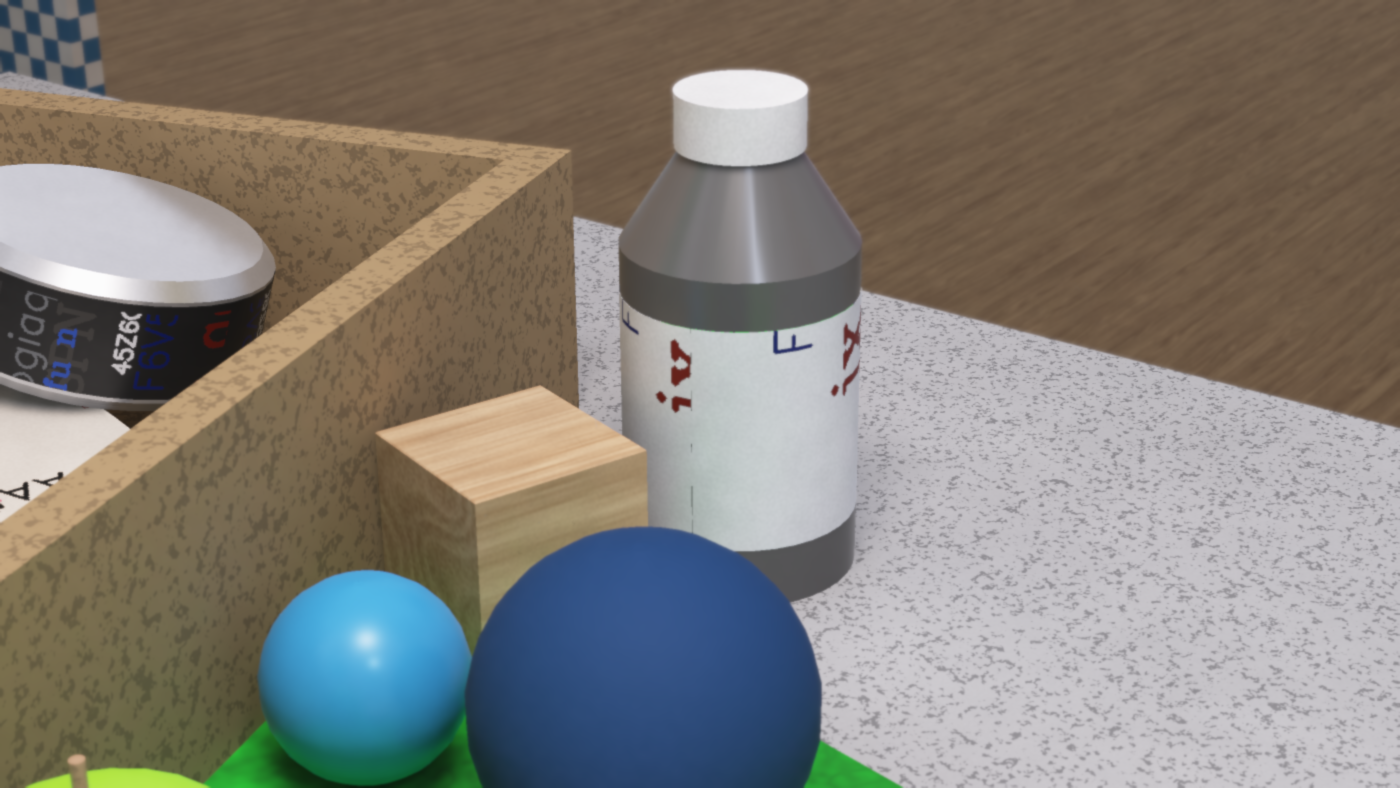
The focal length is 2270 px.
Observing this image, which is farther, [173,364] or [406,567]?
[173,364]

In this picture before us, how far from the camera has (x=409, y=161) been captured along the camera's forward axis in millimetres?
602

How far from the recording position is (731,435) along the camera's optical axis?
20.04 inches

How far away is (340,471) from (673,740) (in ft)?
0.45

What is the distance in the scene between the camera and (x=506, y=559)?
1.600 feet

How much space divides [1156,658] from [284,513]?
194 millimetres

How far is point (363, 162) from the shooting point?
0.61 meters

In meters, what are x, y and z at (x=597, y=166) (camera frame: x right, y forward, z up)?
(-0.171, 3.792, 0.380)

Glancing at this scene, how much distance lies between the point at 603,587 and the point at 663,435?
118 millimetres

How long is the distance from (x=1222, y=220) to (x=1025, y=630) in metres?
3.12

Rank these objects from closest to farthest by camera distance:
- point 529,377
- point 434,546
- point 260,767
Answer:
point 260,767 < point 434,546 < point 529,377

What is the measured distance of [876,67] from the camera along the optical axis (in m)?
4.33

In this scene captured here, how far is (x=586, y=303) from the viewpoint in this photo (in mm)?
701

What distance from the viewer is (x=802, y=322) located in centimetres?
50.2

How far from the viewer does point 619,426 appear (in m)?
0.62

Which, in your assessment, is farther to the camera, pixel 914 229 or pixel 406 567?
pixel 914 229

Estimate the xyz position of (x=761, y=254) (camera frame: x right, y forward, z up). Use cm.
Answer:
(1.3, 49.5, 3.0)
